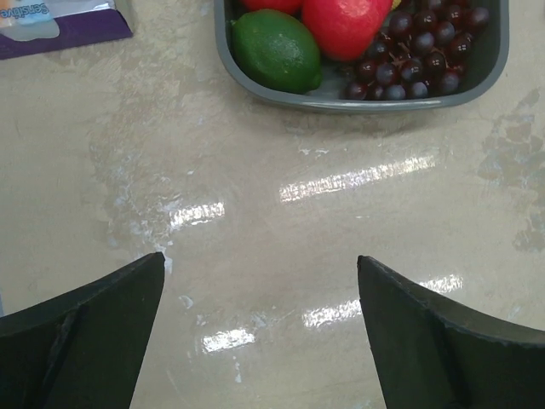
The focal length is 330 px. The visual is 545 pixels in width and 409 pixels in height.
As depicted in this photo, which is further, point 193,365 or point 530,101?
point 530,101

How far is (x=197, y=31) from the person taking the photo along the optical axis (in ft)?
1.10

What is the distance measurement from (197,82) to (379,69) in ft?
0.58

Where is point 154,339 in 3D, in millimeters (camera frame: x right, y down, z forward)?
(-116, 125, 311)

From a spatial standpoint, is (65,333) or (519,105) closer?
(65,333)

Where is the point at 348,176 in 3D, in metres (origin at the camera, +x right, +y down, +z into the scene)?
(0.071, -0.030, 0.333)

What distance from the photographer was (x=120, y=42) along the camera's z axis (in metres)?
0.33

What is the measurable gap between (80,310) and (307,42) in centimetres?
26.9

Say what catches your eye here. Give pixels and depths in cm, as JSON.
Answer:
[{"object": "fruit tray", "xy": [341, 104], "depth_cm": 27.3}]

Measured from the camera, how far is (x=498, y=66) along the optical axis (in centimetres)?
28.3

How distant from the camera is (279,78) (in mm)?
282

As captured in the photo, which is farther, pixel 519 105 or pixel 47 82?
pixel 519 105

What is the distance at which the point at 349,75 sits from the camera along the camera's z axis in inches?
12.98

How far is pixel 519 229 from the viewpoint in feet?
1.11

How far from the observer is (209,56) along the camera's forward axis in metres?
0.33

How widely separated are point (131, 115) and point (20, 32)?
0.11 m

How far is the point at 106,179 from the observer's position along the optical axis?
12.58 inches

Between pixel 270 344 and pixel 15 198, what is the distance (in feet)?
0.92
